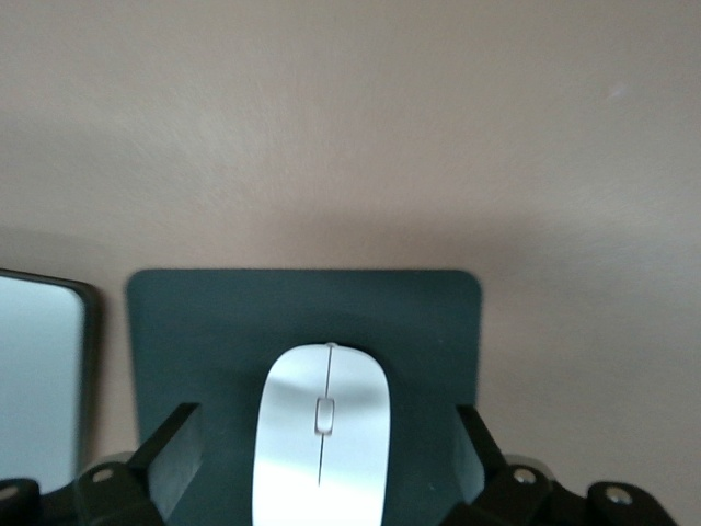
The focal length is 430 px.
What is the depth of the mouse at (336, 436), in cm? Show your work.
Real span ≈ 5.9 cm
Edge pixels: (256, 432), (389, 440)
Span in pixels = sqrt((389 - 256)^2 + (440 - 432)^2) = 133 px
Distance = focal length * real span / span in pixels = 430 * 5.9 / 133 = 19.1 cm
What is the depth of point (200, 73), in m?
0.18
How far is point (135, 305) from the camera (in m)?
0.20
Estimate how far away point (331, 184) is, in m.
0.19
